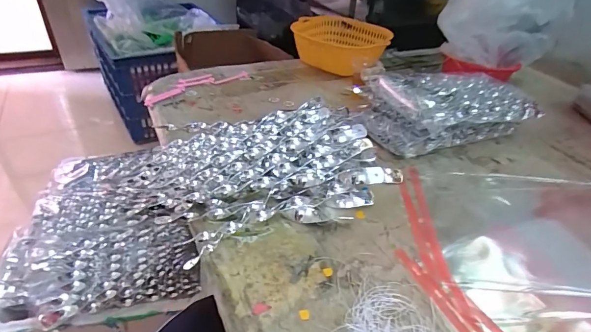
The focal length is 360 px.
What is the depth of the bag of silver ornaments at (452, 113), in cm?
71.3
